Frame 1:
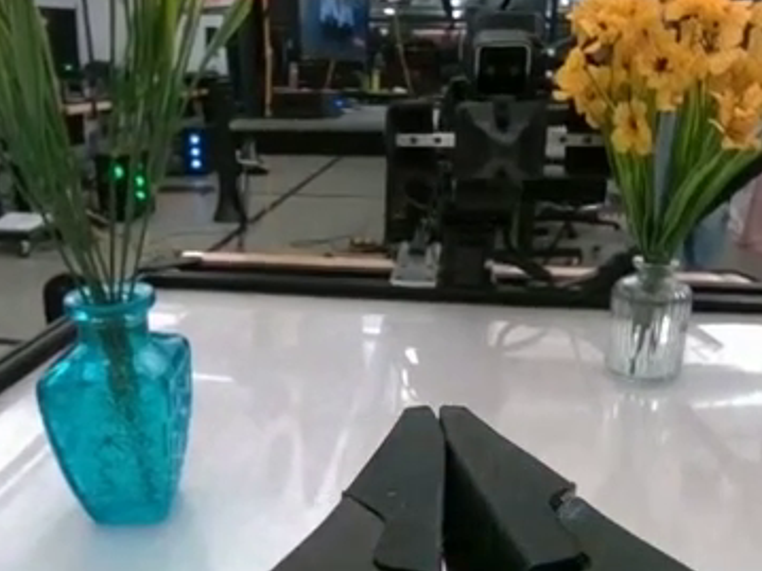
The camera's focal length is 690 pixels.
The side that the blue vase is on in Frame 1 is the left.
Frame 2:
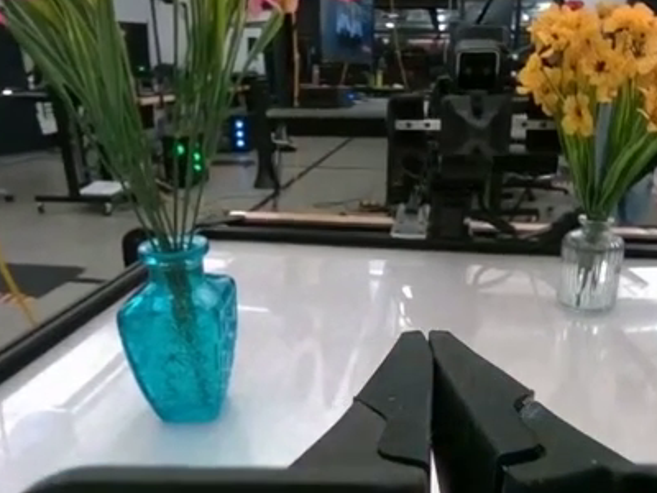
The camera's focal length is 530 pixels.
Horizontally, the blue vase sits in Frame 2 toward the left.
